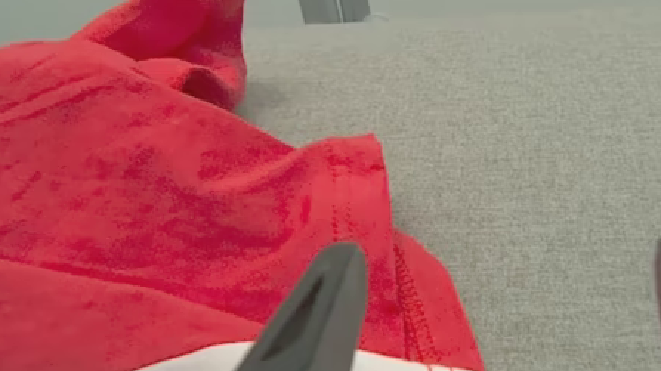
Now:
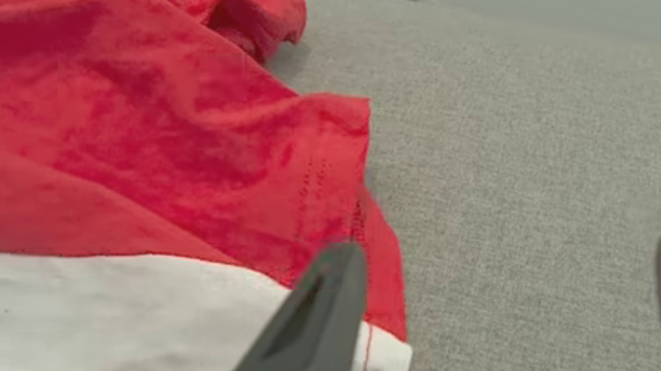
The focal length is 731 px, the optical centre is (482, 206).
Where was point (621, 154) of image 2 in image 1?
[590, 136]
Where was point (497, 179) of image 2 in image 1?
[461, 198]
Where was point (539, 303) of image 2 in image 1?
[527, 329]
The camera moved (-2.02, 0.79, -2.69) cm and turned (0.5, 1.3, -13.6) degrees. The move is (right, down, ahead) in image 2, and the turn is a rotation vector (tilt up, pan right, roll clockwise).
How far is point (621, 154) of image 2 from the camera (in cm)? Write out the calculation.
Match in image 1: (590, 136)
Lens distortion: small
With the camera's turn undone = (590, 136) rotated by (-0.5, -1.3, 13.6) degrees = (586, 168)
Shift in x = 586 - 621 = -35 px
Pixels from centre = 586 - 482 = 104 px
Depth = (focal length * move right - pixels from centre * move ahead) / shift = (731 * (-2.02) - 104 * (-2.69)) / (-35) = (-1476.62 - (-279.76)) / (-35) = -1196.86 / (-35) = 34.2 cm
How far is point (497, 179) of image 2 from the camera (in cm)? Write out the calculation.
Match in image 1: (461, 198)
Lens distortion: small
With the camera's turn undone = (461, 198) rotated by (-0.5, -1.3, 13.6) degrees = (446, 198)
Shift in x = 446 - 497 = -51 px
Pixels from centre = 446 - 482 = -36 px
Depth = (focal length * move right - pixels from centre * move ahead) / shift = (731 * (-2.02) - (-36) * (-2.69)) / (-51) = (-1476.62 - 96.84) / (-51) = -1573.46 / (-51) = 30.9 cm
